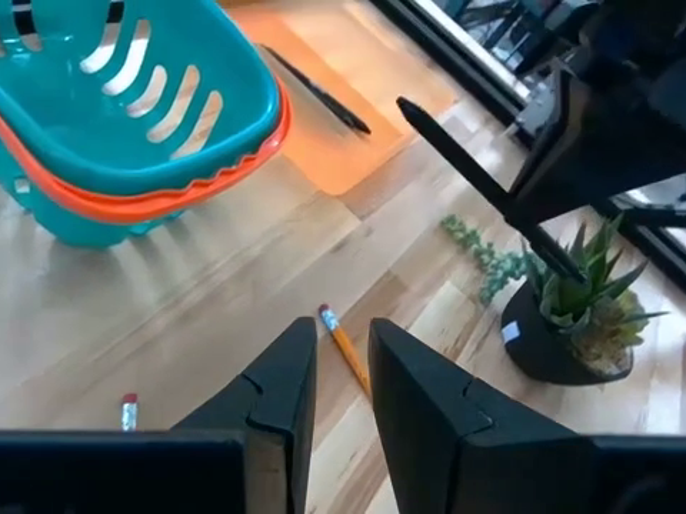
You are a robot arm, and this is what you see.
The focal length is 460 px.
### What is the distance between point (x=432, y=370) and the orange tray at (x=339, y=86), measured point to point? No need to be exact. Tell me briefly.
approx 501mm

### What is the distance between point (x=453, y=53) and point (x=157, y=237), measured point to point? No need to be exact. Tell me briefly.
approx 581mm

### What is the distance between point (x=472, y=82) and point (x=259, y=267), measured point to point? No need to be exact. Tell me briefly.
approx 522mm

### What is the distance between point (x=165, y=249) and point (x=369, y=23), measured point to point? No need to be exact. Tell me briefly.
approx 512mm

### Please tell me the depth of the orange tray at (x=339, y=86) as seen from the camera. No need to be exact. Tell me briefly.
Around 531mm.

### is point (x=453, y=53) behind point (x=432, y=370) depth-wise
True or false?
true

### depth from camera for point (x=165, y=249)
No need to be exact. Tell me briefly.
That's 302mm.

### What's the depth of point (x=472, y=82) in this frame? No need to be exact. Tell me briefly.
The depth is 704mm.

